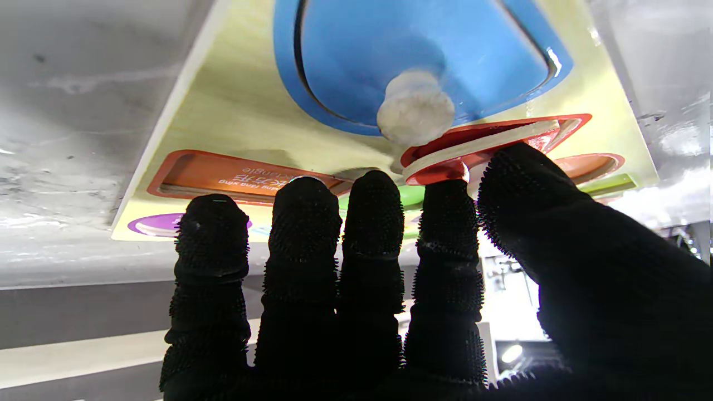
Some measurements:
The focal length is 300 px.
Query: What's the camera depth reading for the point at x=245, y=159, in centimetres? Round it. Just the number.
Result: 8
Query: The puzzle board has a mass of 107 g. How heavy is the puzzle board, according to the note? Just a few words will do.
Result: 107 g
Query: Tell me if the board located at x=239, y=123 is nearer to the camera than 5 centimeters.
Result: No.
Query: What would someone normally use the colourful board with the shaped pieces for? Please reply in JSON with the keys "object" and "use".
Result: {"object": "shape puzzle board", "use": "fitting shaped pieces into matching spaces as a children's learning game"}
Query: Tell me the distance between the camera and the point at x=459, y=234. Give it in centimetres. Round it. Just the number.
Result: 10
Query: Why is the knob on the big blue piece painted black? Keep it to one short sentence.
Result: The knob on the big blue piece is actually whitish, not black.
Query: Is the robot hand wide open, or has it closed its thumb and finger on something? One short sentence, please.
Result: The thumb and nearest finger are closed together at a red piece.
